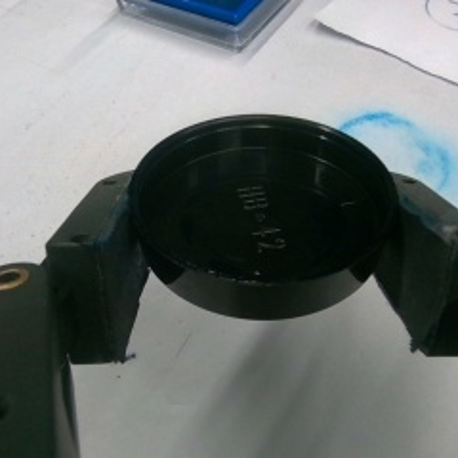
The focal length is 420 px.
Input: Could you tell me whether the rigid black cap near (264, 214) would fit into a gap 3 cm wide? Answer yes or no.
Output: no
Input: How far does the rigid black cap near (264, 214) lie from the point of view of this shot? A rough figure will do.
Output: ~9 cm
